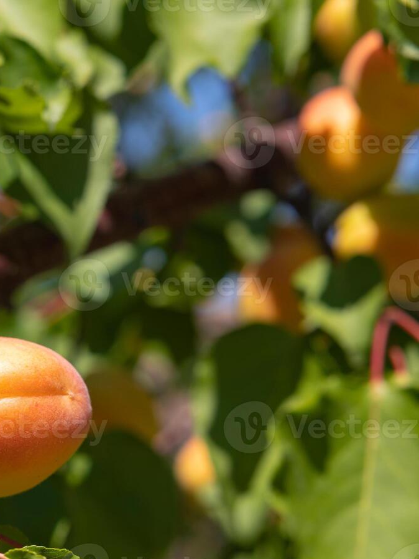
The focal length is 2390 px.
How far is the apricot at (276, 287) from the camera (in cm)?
82.7
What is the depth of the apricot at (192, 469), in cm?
98.5
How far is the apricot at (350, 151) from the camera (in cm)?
78.8
